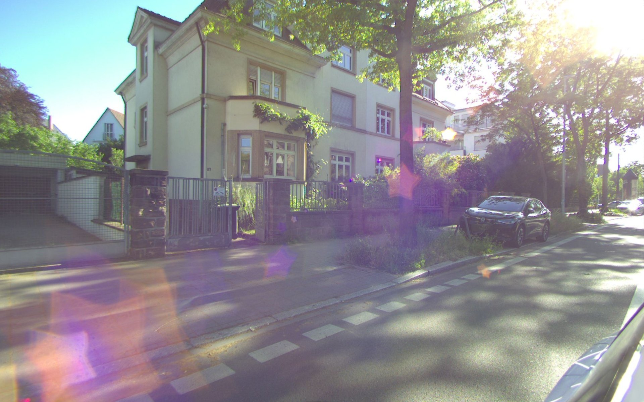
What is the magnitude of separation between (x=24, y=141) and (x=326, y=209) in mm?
26754

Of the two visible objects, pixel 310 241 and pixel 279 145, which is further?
pixel 279 145

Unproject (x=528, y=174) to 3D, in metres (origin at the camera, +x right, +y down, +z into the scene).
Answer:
(16.41, -1.69, 25.97)

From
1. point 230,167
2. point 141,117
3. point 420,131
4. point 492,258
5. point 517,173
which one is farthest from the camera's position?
point 517,173

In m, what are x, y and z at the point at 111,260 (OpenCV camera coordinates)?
(-4.12, 1.21, 6.67)

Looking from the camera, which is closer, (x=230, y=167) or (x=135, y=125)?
(x=230, y=167)

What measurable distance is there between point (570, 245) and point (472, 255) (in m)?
5.17

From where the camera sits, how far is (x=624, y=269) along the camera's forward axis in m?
7.17

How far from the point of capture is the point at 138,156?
1567 centimetres

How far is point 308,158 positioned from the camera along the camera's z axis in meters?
16.7

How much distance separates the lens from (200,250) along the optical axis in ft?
25.7

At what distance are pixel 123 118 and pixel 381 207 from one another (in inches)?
727

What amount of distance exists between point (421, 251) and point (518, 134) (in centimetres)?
3172

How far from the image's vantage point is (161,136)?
16.1 metres

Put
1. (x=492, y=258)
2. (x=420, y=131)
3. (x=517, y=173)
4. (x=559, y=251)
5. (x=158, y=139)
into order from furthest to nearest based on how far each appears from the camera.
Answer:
(x=517, y=173)
(x=420, y=131)
(x=158, y=139)
(x=559, y=251)
(x=492, y=258)

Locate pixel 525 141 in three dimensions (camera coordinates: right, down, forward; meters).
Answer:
(17.21, -4.42, 27.65)

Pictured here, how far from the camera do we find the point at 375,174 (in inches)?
806

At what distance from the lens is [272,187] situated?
30.4ft

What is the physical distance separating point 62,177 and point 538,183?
33.5 meters

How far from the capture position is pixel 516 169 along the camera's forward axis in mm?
25868

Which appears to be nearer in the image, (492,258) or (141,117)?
(492,258)

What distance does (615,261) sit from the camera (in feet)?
26.3

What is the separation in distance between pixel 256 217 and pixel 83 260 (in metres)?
4.65
